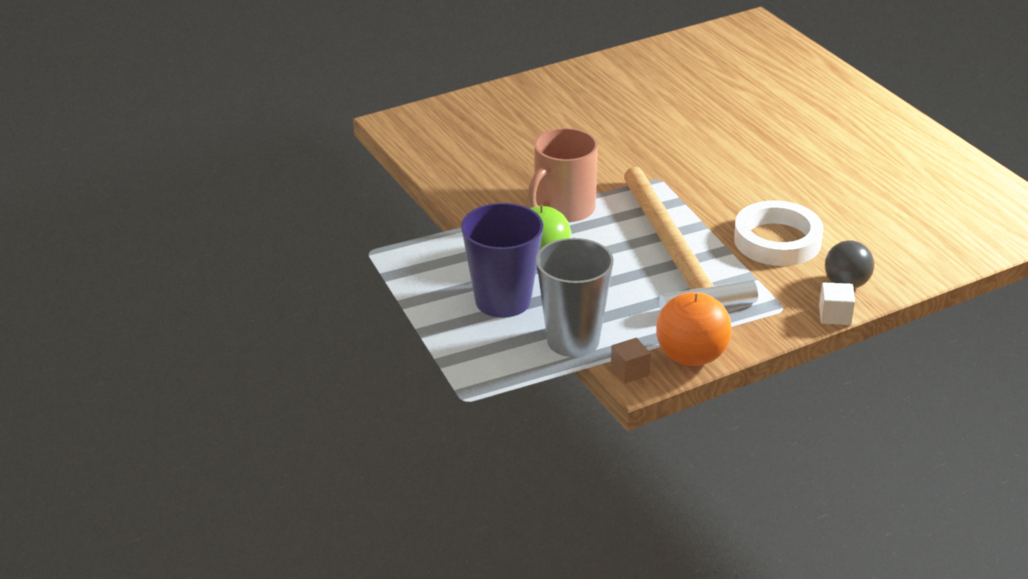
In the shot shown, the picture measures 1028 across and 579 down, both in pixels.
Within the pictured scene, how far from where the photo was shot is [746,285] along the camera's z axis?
181.5cm

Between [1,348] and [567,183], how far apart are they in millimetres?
1414

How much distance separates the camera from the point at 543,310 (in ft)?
5.727

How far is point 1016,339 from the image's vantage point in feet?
9.541

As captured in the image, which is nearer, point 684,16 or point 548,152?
point 548,152

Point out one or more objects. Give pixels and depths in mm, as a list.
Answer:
- cube (836, 303): 1781 mm

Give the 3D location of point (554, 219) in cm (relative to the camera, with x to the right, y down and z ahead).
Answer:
(4.7, -8.2, 186.3)

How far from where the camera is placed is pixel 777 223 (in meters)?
1.962

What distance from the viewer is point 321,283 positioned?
10.041ft

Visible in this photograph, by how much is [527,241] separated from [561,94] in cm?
46.4

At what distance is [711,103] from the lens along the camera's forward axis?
2.202 meters

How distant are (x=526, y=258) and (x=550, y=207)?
143 millimetres

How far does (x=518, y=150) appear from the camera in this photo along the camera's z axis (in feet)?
6.904

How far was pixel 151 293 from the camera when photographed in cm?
303.7

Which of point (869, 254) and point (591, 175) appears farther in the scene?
point (591, 175)

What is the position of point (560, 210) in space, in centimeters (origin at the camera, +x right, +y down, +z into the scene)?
(5.7, -9.7, 195.7)

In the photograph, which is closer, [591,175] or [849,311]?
[849,311]

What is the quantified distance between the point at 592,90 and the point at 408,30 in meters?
1.747
